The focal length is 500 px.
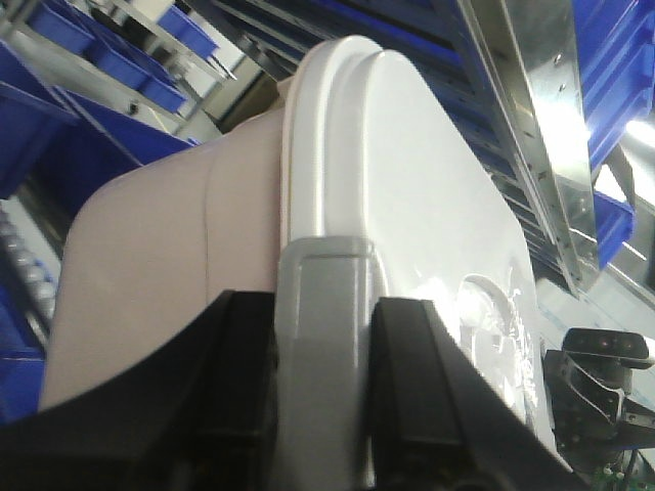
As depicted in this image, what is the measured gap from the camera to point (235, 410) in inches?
2.89

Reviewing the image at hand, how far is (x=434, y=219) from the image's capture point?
18.5cm

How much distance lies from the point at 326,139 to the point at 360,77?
0.025m

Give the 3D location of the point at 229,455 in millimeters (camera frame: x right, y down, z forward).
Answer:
(-12, 31, 69)

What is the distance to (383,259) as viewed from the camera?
14.3cm

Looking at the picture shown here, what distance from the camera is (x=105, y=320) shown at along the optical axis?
0.175 metres

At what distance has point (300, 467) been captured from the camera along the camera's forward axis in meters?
0.091

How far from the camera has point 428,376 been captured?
8.0 cm

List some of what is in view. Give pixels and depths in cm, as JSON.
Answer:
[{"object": "grey latch", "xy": [322, 270], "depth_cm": 10.8}, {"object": "white bin", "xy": [155, 266], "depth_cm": 16.1}]

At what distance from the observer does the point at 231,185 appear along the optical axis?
0.146 m

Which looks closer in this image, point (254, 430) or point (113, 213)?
point (254, 430)

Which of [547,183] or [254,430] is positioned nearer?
[254,430]

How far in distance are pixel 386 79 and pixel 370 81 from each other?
21 millimetres

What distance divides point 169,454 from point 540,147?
640 mm

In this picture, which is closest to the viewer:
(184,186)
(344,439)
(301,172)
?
(344,439)

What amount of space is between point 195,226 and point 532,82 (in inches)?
16.73

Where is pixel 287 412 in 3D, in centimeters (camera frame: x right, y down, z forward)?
(-0.5, 3.5, 9.4)

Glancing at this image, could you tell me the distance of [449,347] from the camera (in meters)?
0.090
